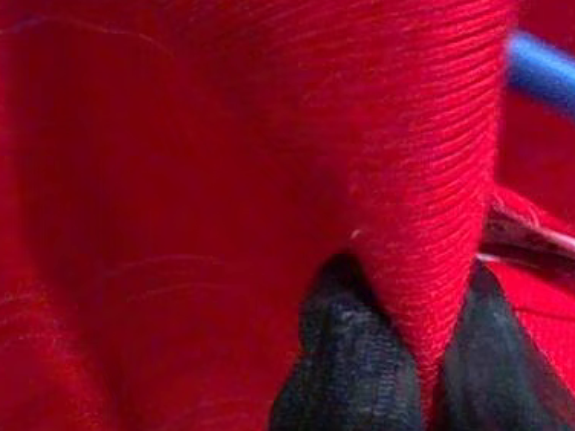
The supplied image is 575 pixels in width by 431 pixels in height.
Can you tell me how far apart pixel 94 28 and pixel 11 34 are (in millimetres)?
16

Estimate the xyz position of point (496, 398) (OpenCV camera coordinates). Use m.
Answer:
(0.021, 0.018, 0.061)

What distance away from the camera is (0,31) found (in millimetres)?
103

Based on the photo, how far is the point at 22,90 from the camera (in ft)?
0.356

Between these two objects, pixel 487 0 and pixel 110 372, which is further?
pixel 110 372

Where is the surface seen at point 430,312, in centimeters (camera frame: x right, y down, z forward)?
(1.5, 1.0, 6.5)

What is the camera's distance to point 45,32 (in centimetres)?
10.1

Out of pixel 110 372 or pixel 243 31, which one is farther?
pixel 110 372

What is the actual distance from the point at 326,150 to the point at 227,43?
0.052 ft

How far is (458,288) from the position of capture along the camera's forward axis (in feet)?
0.215

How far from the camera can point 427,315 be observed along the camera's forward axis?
0.065 m

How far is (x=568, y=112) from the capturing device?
0.218 ft

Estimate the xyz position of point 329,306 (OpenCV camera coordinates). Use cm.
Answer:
(0.4, 0.9, 6.3)

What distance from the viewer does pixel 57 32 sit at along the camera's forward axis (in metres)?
0.100

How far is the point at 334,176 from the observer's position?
0.062 meters

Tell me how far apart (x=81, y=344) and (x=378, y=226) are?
9.1 cm

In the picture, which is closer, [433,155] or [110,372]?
[433,155]

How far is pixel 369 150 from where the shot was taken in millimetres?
60
